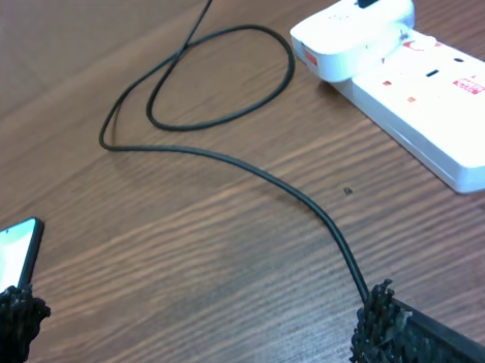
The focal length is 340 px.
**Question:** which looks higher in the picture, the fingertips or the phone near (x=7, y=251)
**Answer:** In the picture, the phone near (x=7, y=251) appears higher than the fingertips.

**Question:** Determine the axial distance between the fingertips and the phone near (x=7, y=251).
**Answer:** Projected onto the approach axis, the distance from the fingertips to the phone near (x=7, y=251) comes to 17 cm.

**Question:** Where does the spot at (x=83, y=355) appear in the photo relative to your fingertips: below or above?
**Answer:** The spot at (x=83, y=355) appears below the fingertips in the photo.

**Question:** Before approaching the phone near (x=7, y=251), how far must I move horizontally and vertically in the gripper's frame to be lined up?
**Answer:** To center the phone near (x=7, y=251) on the tool axis, the gripper moves 17 cm to the left and 11 cm down.

